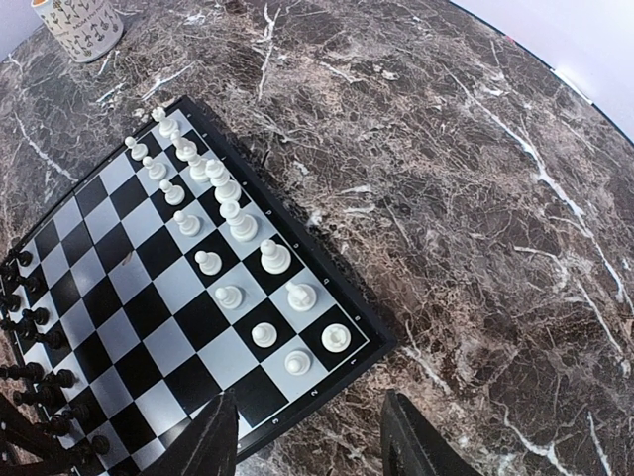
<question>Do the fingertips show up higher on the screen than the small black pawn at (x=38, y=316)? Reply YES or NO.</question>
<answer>NO</answer>
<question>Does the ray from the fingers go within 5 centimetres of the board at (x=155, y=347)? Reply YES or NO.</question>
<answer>NO</answer>
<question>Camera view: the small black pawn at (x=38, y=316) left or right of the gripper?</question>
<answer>left</answer>
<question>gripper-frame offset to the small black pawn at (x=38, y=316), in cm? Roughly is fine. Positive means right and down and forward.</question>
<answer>[-23, 7, 11]</answer>
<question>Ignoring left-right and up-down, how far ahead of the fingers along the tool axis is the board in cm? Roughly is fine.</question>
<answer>10</answer>
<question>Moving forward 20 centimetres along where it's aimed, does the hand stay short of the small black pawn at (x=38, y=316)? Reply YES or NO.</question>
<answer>NO</answer>
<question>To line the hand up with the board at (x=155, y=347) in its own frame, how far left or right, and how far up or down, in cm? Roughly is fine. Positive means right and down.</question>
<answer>[-11, 8]</answer>
